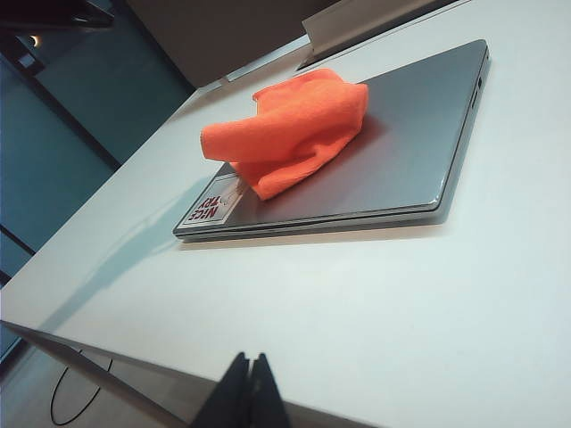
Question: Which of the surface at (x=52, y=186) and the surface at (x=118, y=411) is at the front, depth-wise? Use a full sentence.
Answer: Measured from the camera, the closer of the surface at (x=52, y=186) and the surface at (x=118, y=411) is the surface at (x=118, y=411).

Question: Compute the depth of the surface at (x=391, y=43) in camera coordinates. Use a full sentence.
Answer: The range from the camera to the surface at (x=391, y=43) is 0.59 m.

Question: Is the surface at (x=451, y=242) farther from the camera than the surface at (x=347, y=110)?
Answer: No.

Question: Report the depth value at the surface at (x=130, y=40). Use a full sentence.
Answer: The range from the camera to the surface at (x=130, y=40) is 2.88 m.

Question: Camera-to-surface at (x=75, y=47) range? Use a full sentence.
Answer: Measured from the camera, the surface at (x=75, y=47) is 2.57 m away.

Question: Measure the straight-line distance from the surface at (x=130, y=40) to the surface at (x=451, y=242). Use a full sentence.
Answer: Measured point to point, the surface at (x=130, y=40) and the surface at (x=451, y=242) are 3.15 m apart.

